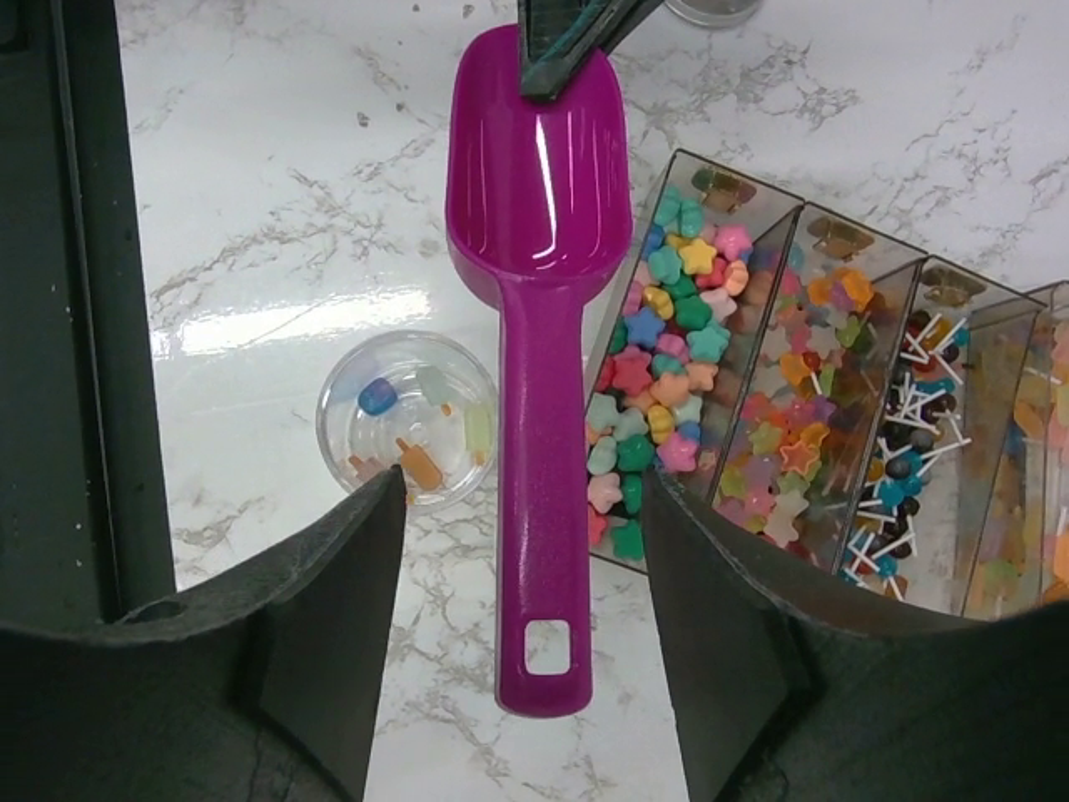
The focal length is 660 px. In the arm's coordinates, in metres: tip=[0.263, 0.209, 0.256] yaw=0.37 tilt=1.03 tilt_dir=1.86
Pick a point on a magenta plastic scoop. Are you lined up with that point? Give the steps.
Magenta plastic scoop: pixel (537, 192)
Spot straight below the gripper: (512, 495)
Offset right in the picture ≈ 0.014 m
Offset up in the picture ≈ 0.104 m
Picture right, in the arm's axes = (cos(yaw), sin(yaw)) = (cos(0.37), sin(0.37)) = (0.932, 0.362)
Picture up, in the arm's axes = (-sin(yaw), cos(yaw)) = (-0.362, 0.932)
Move = offset right · picture right + offset up · picture up = 0.014 · (0.932, 0.362) + 0.104 · (-0.362, 0.932) = (-0.025, 0.102) m
Target = tip + move = (0.263, 0.209) + (-0.025, 0.102) = (0.238, 0.311) m
Distance to move = √((-0.025)² + 0.102²) = 0.105 m
Lined up (within 0.02 m)? 0.105 ≥ 0.02, so no
